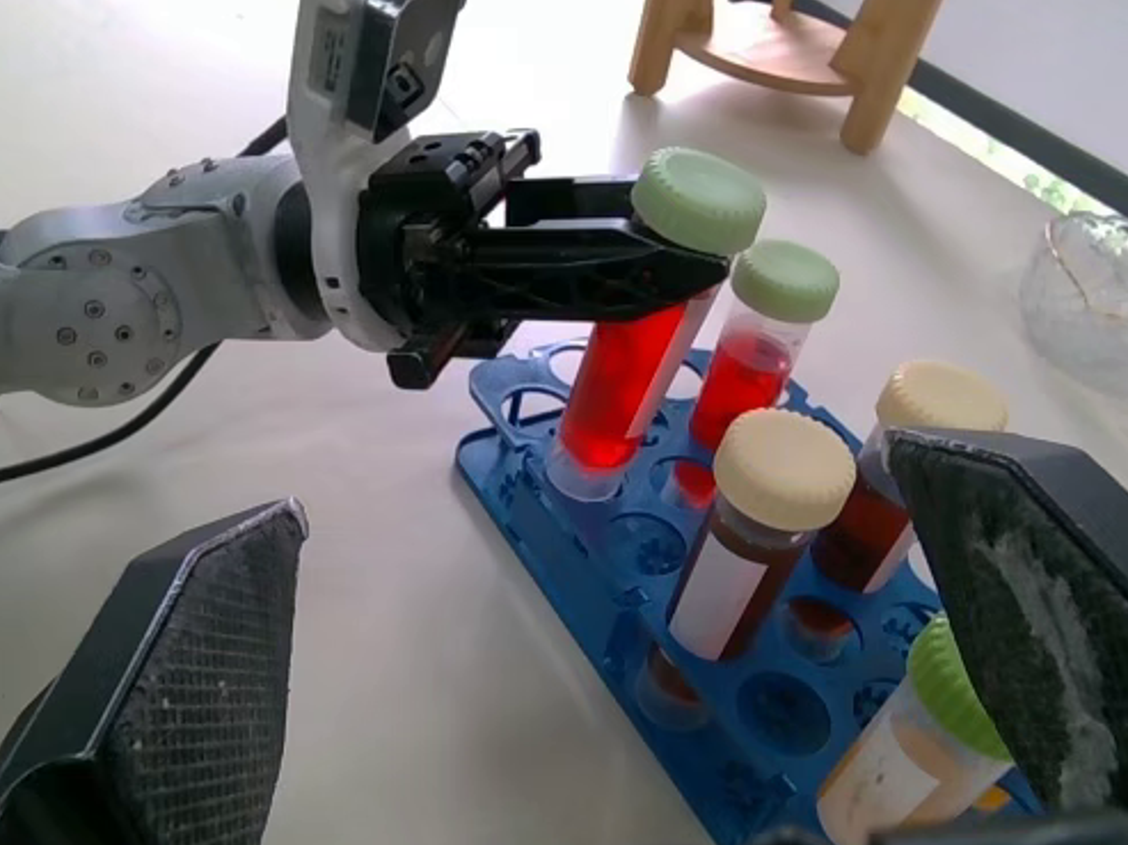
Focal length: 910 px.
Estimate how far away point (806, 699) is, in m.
0.257
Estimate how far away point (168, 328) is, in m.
0.270
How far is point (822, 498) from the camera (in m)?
0.216
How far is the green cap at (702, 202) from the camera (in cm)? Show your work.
Actual size ≈ 3.3 cm
Edge pixels: (637, 181), (759, 221)
Size in pixels = sqrt((759 - 637)^2 + (221 - 181)^2) = 128 px
Distance from the camera = focal length * actual size / size in pixels = 910 * 3.3 / 128 = 23.5 cm
